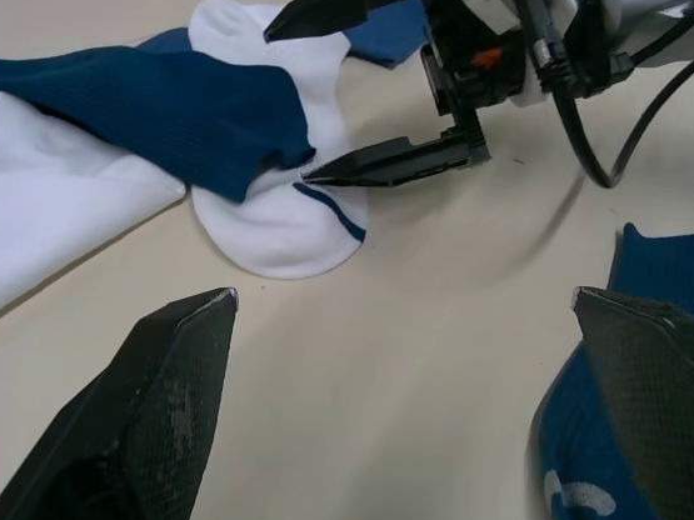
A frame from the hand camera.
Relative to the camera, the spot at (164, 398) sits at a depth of 7 centimetres.
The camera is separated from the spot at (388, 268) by 22 centimetres.
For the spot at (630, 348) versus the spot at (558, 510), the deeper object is the spot at (558, 510).
